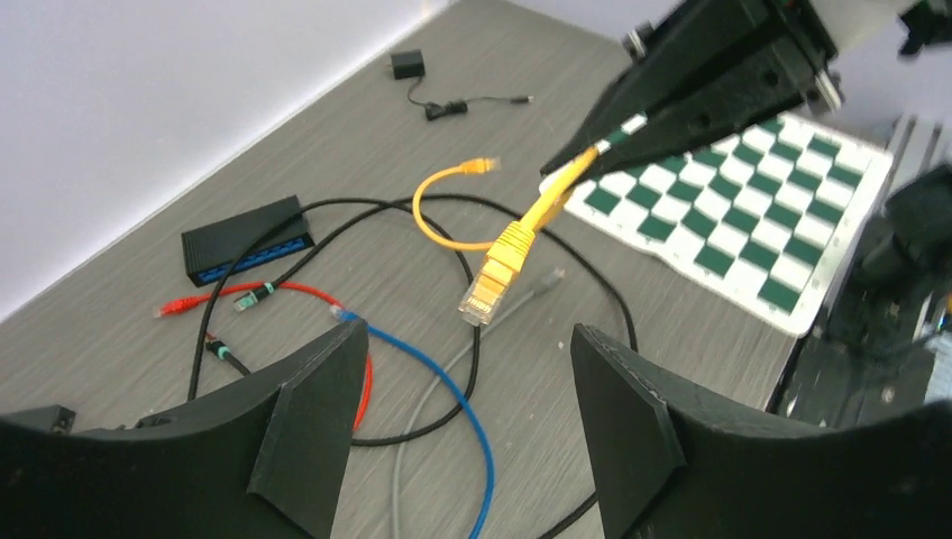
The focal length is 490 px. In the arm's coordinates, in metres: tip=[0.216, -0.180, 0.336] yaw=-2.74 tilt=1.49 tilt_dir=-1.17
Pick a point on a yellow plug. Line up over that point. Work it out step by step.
Yellow plug: pixel (506, 255)
Going straight down, the gripper lands at: (497, 510)
Error right in the image ~ 0.014 m
Error up in the image ~ 0.032 m
Image right, in the arm's axes = (cos(yaw), sin(yaw)) = (cos(-2.74), sin(-2.74)) = (-0.920, -0.391)
Image up, in the arm's axes = (-sin(yaw), cos(yaw)) = (0.391, -0.920)
Move = error right * image right + error up * image up = 0.014 * (-0.920, -0.391) + 0.032 * (0.391, -0.920) = (0.000, -0.035) m
New position = tip + move = (0.216, -0.180) + (0.000, -0.035) = (0.216, -0.215) m
Length of the move = sqrt(0.000**2 + (-0.035)**2) = 0.035 m
Lined up already (within 0.02 m)? 0.035 >= 0.02, so no
